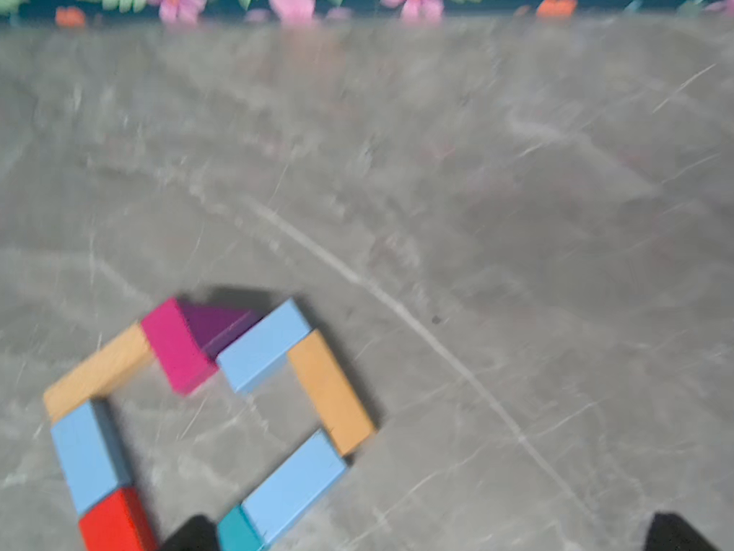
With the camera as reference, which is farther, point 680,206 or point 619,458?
point 680,206

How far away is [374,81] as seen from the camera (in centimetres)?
42.2

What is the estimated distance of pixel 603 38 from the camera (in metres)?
0.40

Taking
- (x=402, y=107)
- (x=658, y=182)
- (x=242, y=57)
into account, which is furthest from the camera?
(x=242, y=57)

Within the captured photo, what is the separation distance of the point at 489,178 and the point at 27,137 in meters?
0.42

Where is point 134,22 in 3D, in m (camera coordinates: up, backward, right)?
(0.239, -0.511, -0.233)

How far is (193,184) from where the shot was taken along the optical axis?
0.42 m

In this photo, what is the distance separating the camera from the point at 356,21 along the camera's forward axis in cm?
45.6

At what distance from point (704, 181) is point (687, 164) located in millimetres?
17

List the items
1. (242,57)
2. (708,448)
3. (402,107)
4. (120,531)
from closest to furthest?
(708,448) → (120,531) → (402,107) → (242,57)

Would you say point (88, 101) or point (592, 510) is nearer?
point (592, 510)

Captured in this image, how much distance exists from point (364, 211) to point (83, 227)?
9.28 inches

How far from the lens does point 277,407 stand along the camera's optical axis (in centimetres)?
33.4

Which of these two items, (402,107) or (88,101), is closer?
(402,107)

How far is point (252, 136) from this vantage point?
424 mm

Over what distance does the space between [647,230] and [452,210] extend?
138 mm

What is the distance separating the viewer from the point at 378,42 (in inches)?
17.31

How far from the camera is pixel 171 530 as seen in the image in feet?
1.05

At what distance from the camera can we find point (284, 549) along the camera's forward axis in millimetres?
301

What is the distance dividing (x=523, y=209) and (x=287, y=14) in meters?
0.30

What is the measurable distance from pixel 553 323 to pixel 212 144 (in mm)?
311

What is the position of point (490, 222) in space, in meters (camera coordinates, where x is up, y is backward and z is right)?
(0.037, -0.352, 0.092)

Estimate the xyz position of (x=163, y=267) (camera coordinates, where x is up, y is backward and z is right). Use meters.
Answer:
(0.006, -0.391, -0.156)
